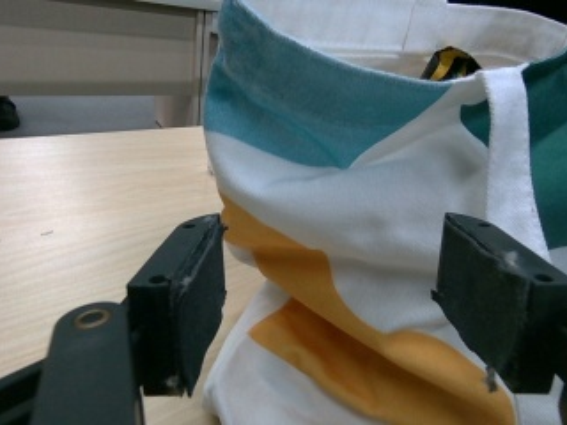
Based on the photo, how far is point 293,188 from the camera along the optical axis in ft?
0.54

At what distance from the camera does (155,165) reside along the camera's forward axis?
456mm

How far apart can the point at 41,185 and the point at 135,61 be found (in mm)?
1286

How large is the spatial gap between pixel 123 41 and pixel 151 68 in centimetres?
13.8

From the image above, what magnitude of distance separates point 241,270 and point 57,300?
0.13 meters

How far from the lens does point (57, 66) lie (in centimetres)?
137.4

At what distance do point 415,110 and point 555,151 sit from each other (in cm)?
8.1

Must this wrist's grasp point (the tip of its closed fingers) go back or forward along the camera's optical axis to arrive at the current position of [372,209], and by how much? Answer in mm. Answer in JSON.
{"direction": "forward", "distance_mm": 49}

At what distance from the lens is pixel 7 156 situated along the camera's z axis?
0.42 m

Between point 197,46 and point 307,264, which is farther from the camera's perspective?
point 197,46

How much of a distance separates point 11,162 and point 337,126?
0.39m

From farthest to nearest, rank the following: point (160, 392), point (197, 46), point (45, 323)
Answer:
point (197, 46) > point (45, 323) > point (160, 392)

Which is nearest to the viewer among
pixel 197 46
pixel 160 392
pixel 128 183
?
pixel 160 392

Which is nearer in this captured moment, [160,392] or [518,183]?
[160,392]

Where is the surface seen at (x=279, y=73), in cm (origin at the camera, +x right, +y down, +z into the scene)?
(-0.2, -5.4, 15.1)

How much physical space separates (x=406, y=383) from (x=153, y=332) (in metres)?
0.17

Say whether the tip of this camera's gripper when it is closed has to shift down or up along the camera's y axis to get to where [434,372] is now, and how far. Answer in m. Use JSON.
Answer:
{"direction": "down", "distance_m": 0.065}

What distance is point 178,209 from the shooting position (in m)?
0.39

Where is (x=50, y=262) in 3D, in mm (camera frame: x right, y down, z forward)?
(-176, 38, 300)

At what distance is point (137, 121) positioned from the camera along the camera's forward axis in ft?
6.92

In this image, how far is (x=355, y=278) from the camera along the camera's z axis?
178mm

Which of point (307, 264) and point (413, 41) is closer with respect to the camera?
point (307, 264)

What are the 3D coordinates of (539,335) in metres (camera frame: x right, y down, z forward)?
(0.047, 0.023, 0.068)

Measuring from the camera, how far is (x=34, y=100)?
208.9 centimetres

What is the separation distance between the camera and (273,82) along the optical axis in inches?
6.13

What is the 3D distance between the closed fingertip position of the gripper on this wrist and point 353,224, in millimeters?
52

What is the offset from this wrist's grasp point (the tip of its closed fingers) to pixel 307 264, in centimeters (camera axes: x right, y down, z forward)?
(-0.4, 1.7, 7.0)
